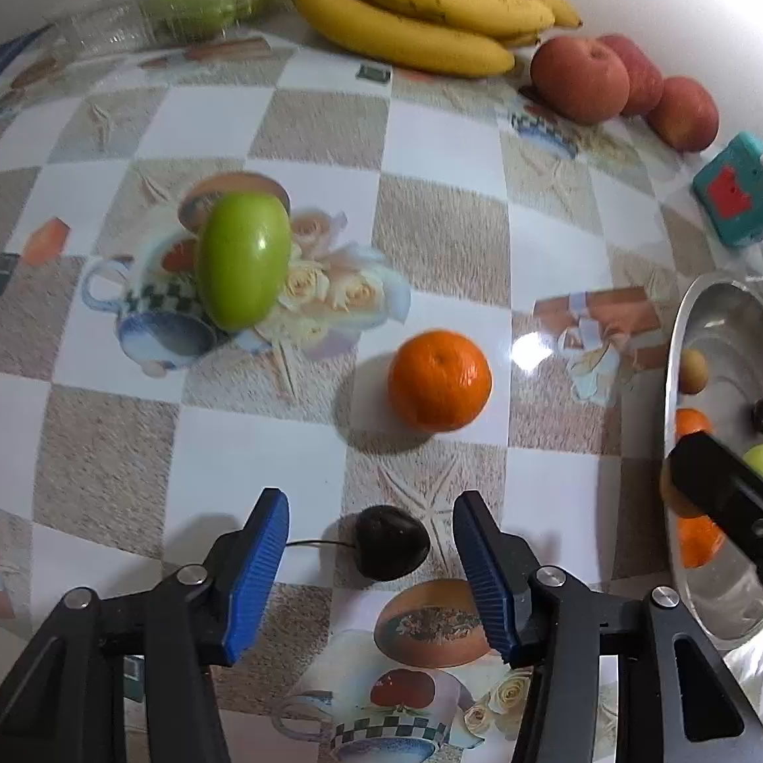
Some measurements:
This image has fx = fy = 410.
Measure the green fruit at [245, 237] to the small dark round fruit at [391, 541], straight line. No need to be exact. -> about 11 cm
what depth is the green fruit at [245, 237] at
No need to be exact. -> about 13 cm
